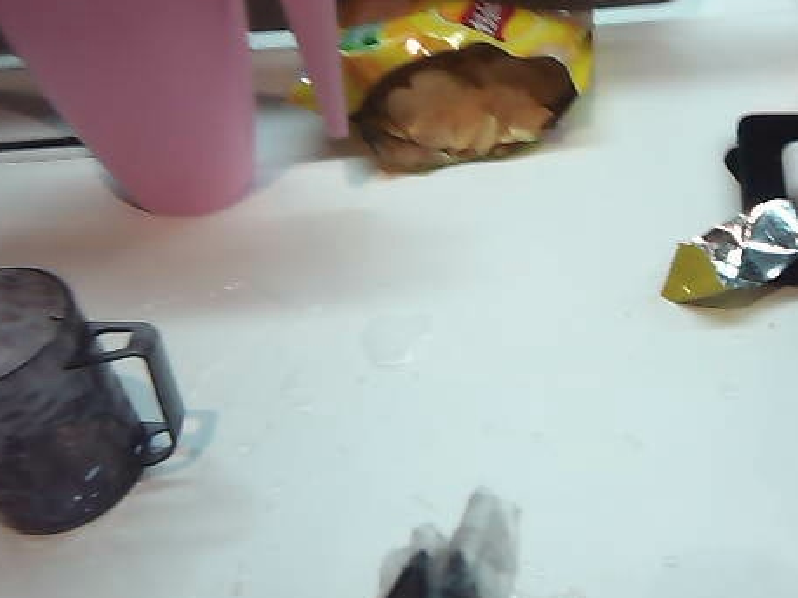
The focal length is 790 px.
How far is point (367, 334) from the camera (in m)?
0.441
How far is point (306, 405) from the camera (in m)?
0.406
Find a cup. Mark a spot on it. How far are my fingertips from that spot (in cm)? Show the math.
Where the fingertips would meet: pixel (438, 567), depth ≈ 9.6 cm
Cup: pixel (47, 440), depth ≈ 32.9 cm
Forward = object depth − fingertip depth = 32.9 − 9.6 = 23.3 cm
Right of the fingertips ≈ -18.4 cm
Down from the fingertips ≈ 3.8 cm
Straight-line distance = √(forward² + right² + down²) = √(23.3² + (-18.4)² + 3.8²) = 29.9 cm
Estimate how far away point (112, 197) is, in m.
0.554
